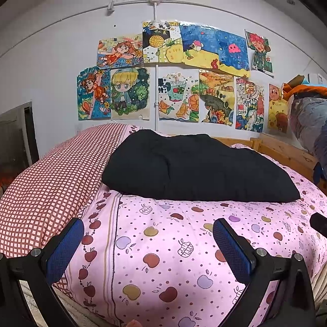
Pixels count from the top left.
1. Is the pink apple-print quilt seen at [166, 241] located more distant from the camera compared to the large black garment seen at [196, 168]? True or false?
False
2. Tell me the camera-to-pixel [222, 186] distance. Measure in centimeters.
31.8 cm
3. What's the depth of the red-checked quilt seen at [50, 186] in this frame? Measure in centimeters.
26.4 cm
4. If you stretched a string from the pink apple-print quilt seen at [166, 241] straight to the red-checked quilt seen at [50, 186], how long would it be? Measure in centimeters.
26.3 cm
